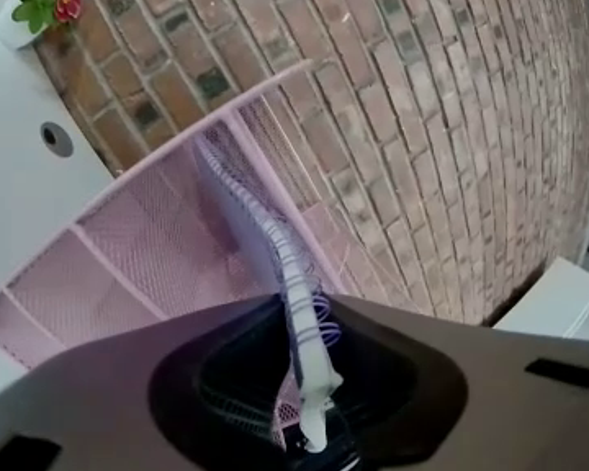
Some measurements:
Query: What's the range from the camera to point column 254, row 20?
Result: 27.8 centimeters
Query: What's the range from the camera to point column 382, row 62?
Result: 35.2 centimeters
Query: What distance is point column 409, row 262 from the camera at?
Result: 62.3 centimeters
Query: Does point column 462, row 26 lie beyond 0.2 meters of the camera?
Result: yes
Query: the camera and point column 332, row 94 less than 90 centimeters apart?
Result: yes
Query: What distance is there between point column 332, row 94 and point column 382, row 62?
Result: 11.4 centimeters
